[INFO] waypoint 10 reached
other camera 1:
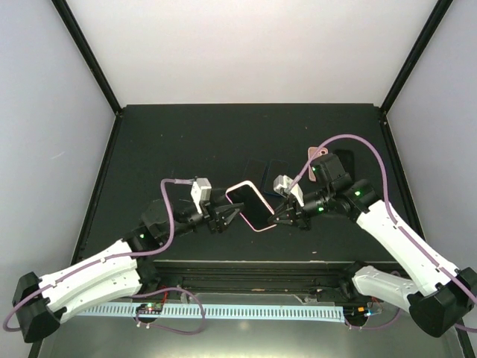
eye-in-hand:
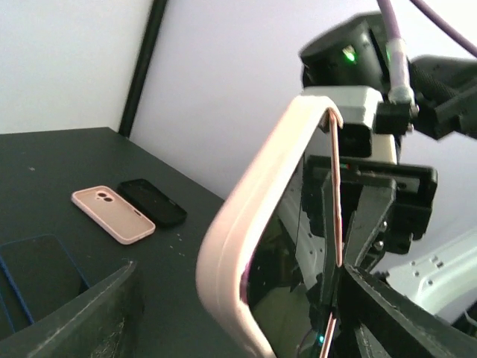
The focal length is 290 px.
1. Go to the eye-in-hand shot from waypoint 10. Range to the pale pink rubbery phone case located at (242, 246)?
6.8 cm
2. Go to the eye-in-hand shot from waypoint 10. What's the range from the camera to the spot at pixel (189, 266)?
50.0 cm
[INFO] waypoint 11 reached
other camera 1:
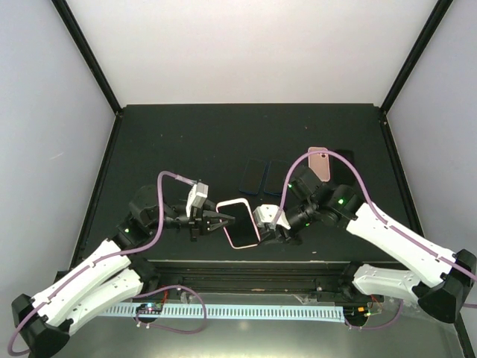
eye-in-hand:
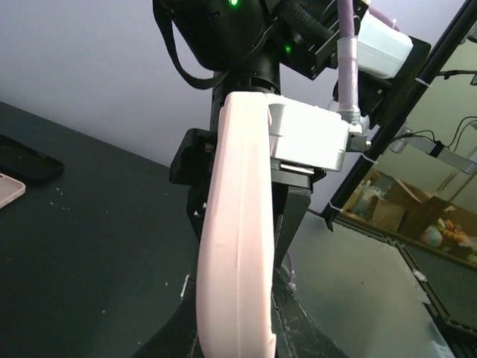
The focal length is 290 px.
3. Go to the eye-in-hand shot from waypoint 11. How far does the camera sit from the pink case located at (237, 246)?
5.9 cm
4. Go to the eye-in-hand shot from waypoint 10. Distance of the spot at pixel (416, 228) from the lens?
20.9 cm
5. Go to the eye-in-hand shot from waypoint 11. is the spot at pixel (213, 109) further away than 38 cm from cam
nope
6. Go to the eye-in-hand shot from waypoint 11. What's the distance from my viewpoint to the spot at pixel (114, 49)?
66.9 cm
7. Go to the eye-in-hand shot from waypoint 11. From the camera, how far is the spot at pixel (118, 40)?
66.1 cm
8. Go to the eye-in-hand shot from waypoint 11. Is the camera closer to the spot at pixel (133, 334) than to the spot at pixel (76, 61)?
yep
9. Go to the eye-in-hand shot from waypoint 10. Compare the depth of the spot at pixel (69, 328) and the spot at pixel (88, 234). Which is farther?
the spot at pixel (88, 234)
